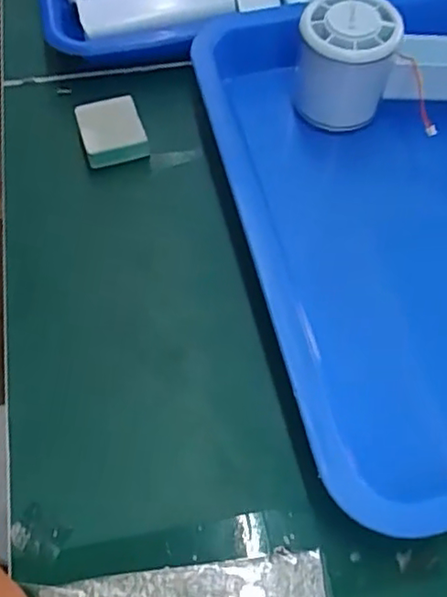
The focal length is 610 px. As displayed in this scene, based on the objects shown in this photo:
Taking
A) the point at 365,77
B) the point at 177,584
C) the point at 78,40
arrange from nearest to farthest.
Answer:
the point at 177,584 → the point at 365,77 → the point at 78,40

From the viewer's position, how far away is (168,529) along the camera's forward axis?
0.886 feet

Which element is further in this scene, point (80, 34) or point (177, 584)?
point (80, 34)

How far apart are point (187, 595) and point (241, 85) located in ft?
1.02

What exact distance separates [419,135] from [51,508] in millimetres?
321

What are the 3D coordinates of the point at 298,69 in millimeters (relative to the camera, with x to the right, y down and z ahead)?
(50, -150, 417)

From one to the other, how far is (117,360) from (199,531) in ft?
0.32

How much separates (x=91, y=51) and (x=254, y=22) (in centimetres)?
10.5

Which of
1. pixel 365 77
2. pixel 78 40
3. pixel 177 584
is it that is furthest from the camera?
pixel 78 40

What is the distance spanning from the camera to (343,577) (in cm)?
26.1

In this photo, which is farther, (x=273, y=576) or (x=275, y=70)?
(x=275, y=70)

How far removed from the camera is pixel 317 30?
35.1 centimetres

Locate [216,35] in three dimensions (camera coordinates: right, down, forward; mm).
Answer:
(-4, -164, 397)

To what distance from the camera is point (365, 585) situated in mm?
258

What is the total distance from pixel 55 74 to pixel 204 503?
0.30 meters

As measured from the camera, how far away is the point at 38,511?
272mm

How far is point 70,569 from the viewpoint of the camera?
26.2cm

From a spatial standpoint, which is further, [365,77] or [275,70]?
[275,70]

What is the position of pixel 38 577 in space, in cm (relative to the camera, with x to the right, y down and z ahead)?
(-8.1, 12.2, 26.0)

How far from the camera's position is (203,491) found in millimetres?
280

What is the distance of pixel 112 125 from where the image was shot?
1.263 ft

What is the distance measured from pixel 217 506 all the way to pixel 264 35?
29.4cm

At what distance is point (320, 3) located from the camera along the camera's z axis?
0.36 m
